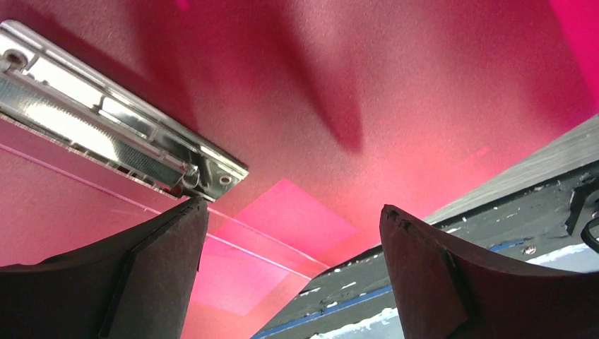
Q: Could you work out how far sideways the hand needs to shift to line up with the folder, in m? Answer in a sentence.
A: To line the gripper up with the folder, it needs to move 0.048 meters right.
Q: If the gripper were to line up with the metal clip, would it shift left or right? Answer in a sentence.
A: With the gripper as reference, the metal clip sits to the left.
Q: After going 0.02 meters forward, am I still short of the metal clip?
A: No.
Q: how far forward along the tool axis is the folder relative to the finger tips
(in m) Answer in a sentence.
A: Only counting the approach direction, the folder is forward of the fingertip plane by 0.032 meters.
